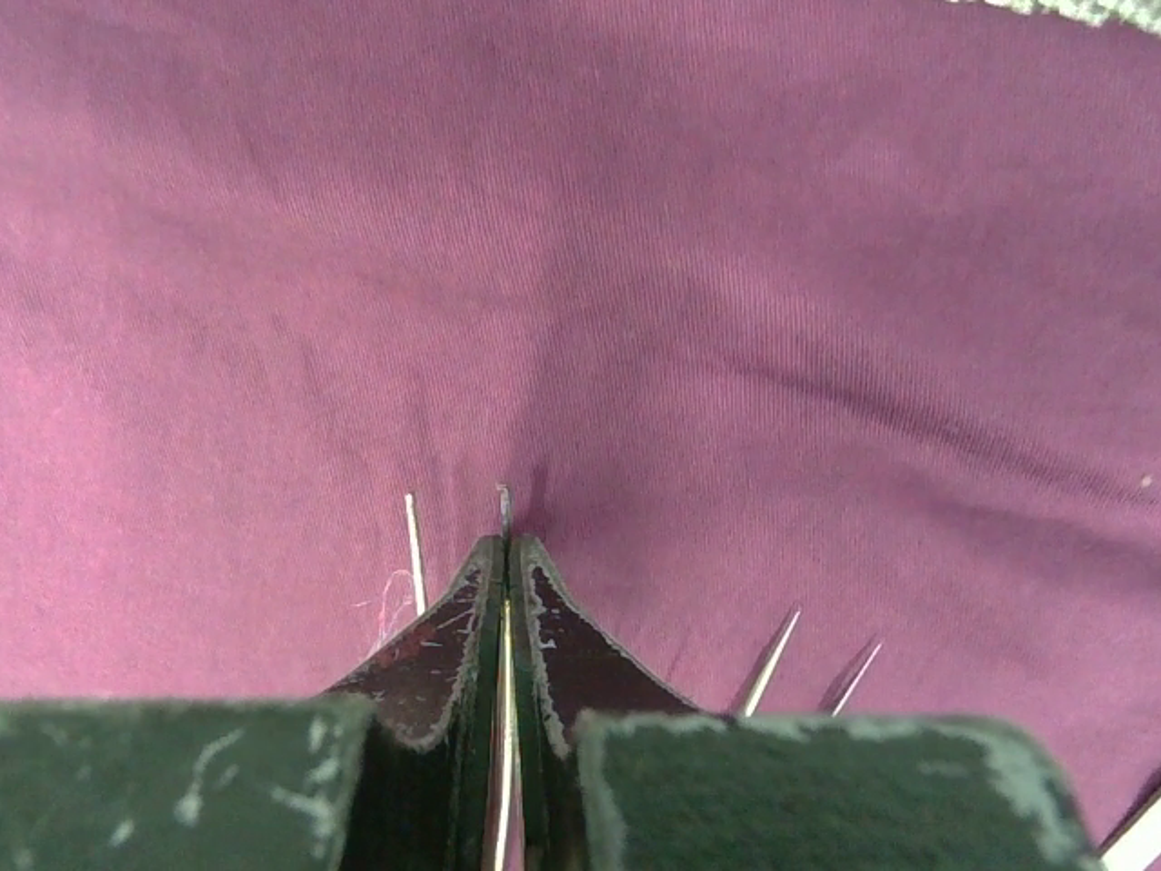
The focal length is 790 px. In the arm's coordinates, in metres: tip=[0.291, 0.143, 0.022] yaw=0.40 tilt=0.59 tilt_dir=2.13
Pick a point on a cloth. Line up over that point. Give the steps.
Cloth: at (809, 280)
Where the gripper would land: (512, 540)
Offset right in the picture ≈ 0.050 m
Offset up in the picture ≈ 0.051 m
Picture right, in the arm's axes = (cos(yaw), sin(yaw)) = (cos(0.40), sin(0.40)) = (0.921, 0.389)
Picture up, in the arm's axes = (-sin(yaw), cos(yaw)) = (-0.389, 0.921)
Move = offset right · picture right + offset up · picture up = 0.050 · (0.921, 0.389) + 0.051 · (-0.389, 0.921) = (0.026, 0.066) m
New position = tip + move = (0.291, 0.143) + (0.026, 0.066) = (0.317, 0.209) m
Length of the move = √(0.026² + 0.066²) = 0.071 m
Lined up already (within 0.02 m)? 0.071 ≥ 0.02, so no
